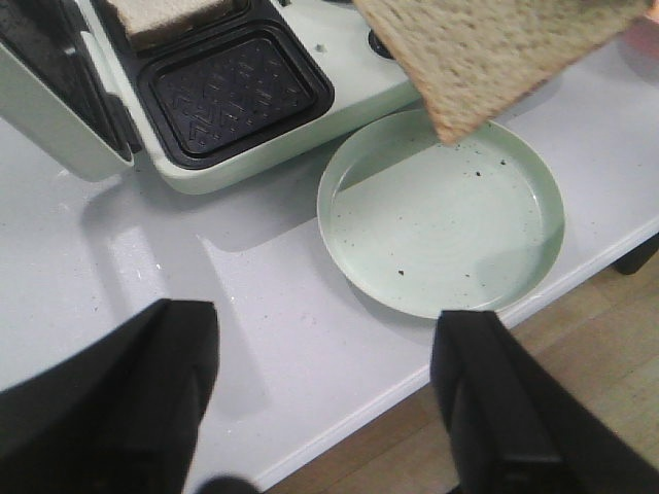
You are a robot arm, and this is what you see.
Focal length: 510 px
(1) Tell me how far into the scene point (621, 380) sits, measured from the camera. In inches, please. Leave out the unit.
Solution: 41
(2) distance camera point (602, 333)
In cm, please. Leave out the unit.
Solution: 110
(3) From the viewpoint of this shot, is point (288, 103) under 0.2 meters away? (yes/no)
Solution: no
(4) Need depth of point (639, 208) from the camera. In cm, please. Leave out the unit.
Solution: 40
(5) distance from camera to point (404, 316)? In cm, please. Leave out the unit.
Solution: 37
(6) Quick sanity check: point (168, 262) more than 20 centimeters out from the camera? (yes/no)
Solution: yes
